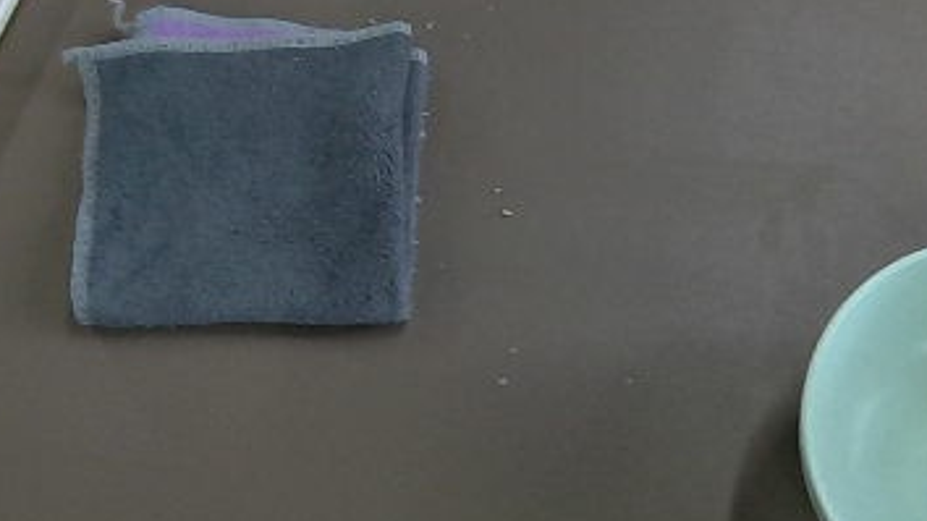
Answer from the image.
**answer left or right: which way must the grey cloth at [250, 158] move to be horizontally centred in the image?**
right

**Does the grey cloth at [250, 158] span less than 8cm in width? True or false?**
false

